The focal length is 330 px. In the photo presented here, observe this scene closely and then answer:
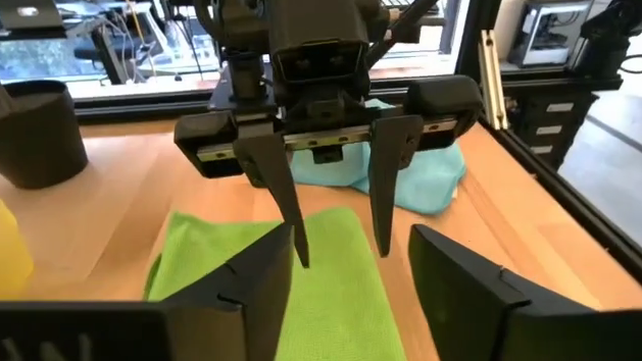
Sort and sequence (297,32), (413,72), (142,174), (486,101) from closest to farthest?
(297,32)
(142,174)
(486,101)
(413,72)

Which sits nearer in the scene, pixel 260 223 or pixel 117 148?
pixel 260 223

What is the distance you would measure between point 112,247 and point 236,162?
0.183 meters

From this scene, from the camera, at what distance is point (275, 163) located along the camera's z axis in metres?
0.199

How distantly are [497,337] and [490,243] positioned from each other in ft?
0.918

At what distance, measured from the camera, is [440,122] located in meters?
0.221

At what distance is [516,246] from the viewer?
0.304 m

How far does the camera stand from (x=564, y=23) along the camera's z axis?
2.762m

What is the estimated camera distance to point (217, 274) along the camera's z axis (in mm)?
70

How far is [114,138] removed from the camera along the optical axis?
0.495 meters

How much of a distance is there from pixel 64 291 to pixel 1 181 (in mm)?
243

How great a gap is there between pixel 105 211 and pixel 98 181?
69 mm

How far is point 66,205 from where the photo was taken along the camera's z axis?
14.76 inches

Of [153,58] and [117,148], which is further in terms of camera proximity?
[153,58]

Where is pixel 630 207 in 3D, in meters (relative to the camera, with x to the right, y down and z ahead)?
(1.328, 0.116, 1.388)

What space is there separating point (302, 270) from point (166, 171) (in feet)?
0.794

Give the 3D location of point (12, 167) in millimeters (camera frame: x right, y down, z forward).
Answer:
(-346, -14, 371)

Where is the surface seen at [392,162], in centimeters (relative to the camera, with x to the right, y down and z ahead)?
(4.3, -1.1, 19.7)

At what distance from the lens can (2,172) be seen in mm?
378

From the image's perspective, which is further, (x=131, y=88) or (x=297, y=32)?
(x=131, y=88)

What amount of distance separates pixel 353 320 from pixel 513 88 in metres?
0.503

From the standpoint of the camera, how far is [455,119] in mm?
218

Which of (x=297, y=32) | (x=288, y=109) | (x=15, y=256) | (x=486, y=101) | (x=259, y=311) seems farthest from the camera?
(x=486, y=101)
